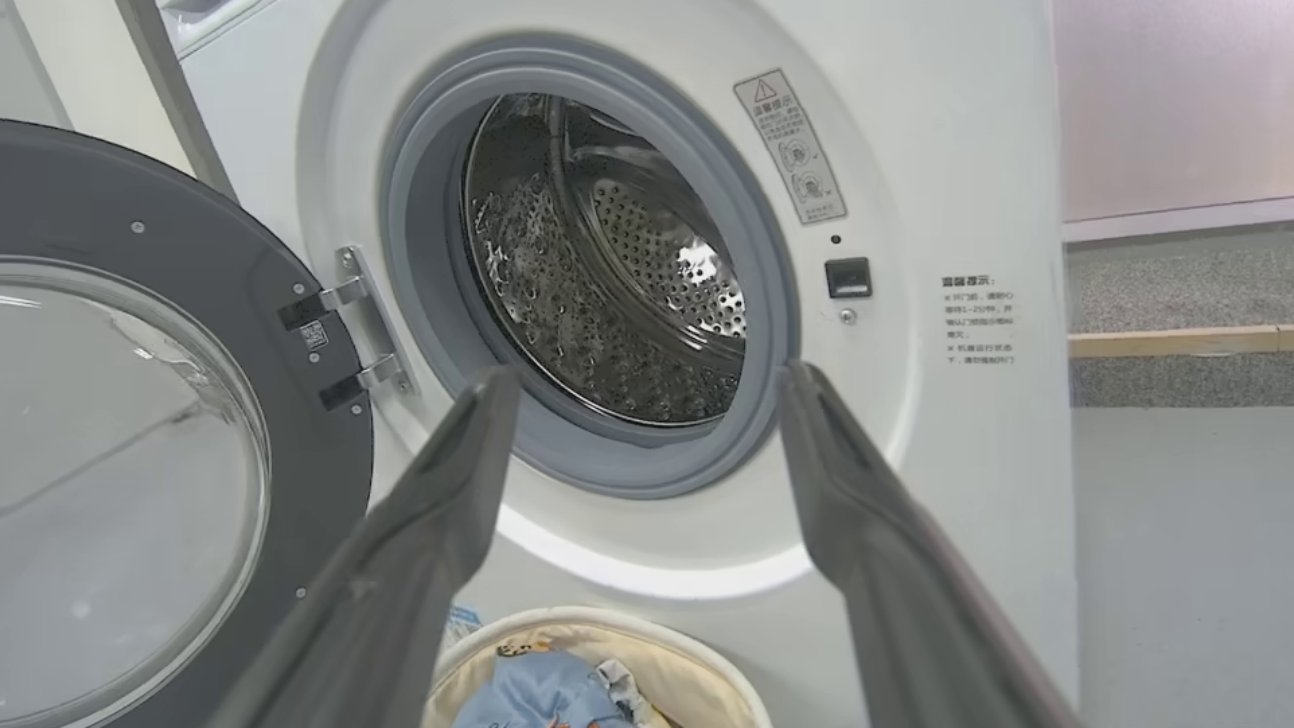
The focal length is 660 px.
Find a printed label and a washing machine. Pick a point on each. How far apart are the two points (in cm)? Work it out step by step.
Printed label: at (767, 97), depth: about 32.4 cm
Washing machine: at (618, 50), depth: about 35.5 cm
Difference in the image plane: about 8.2 cm
Depth difference = 35.5 - 32.4 = 3.1 cm
Distance = sqrt(difference in the image plane^2 + depth difference^2) = sqrt(8.2^2 + 3.1^2) = 8.8 cm
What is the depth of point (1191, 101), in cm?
92.6
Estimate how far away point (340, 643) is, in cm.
6.4
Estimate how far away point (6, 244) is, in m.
0.370
